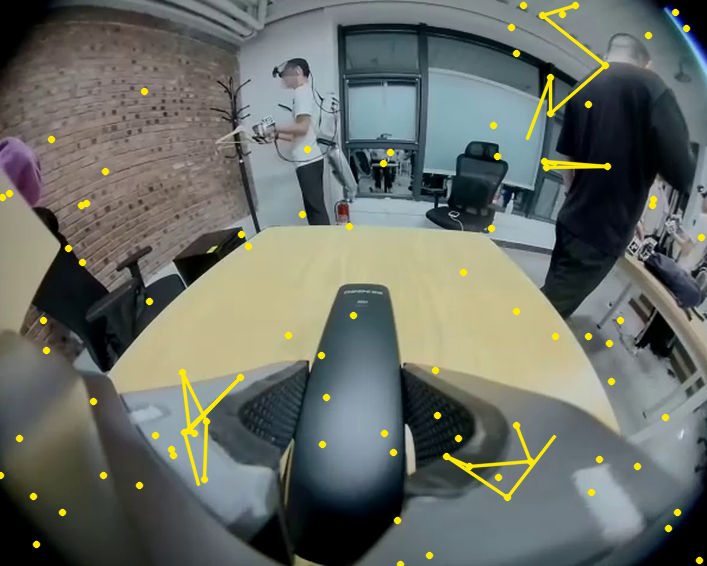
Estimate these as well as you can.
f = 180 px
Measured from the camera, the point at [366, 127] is one thousand five hundred two millimetres away.
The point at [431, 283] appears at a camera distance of two hundred twenty-one millimetres.
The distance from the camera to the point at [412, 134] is one thousand four hundred seventy-two millimetres.
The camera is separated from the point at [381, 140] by one thousand five hundred sixty-one millimetres.
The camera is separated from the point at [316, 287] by two hundred twenty-eight millimetres.
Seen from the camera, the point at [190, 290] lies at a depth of two hundred twenty-eight millimetres.
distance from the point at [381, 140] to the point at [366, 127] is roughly two hundred ten millimetres
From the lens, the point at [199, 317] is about one hundred eighty-three millimetres away.
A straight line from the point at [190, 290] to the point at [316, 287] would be two hundred eleven millimetres long.
